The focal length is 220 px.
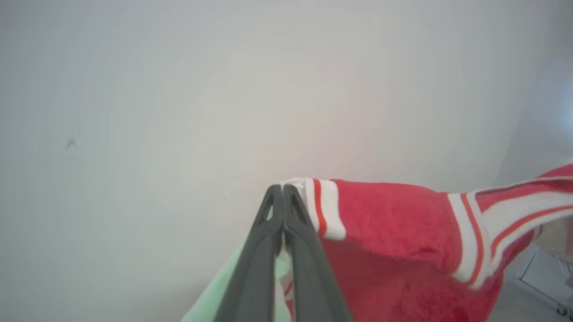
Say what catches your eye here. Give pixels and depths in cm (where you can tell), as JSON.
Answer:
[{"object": "shirt", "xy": [393, 215]}, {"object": "plain pale wall", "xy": [179, 89], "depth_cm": 20.1}]

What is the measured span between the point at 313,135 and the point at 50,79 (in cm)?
24.9

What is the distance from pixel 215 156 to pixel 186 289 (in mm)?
169

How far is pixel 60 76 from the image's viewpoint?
181mm

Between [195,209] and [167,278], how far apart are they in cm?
9.2

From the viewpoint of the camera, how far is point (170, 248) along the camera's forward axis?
0.788ft

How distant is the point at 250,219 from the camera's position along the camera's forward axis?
0.26m

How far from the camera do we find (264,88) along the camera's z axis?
8.86 inches

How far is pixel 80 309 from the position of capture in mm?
228

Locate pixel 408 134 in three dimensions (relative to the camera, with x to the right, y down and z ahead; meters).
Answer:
(0.202, -0.034, 0.360)

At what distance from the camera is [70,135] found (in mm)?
184

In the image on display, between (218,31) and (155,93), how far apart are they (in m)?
0.11

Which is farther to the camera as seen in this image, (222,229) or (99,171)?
(222,229)

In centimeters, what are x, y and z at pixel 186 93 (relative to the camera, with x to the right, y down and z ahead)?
(-9.1, -5.8, 20.3)

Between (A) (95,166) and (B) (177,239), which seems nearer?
(A) (95,166)

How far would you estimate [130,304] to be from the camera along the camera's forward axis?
24.4 cm

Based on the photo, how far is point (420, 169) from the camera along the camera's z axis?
1.108 ft
